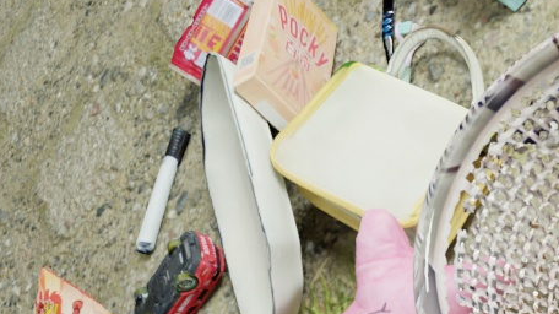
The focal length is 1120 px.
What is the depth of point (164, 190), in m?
1.098
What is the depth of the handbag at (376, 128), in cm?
87.2
